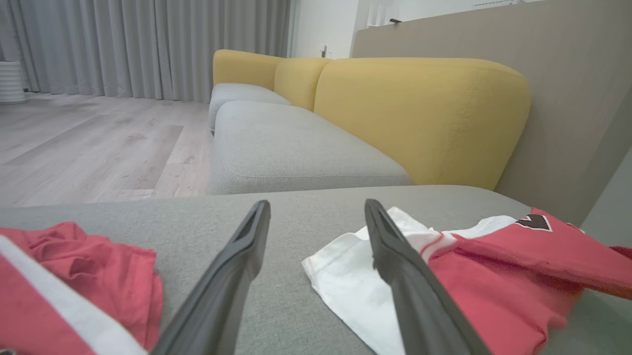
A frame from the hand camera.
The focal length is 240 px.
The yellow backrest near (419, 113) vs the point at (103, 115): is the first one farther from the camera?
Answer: No.
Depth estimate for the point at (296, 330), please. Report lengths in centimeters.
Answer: 18.5 cm.
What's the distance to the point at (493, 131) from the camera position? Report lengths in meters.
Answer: 0.680 m.
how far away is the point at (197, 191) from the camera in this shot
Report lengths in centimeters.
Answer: 108.8 cm.
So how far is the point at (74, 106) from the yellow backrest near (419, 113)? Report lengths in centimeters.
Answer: 299.3 cm.
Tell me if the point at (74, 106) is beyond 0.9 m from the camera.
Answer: Yes.
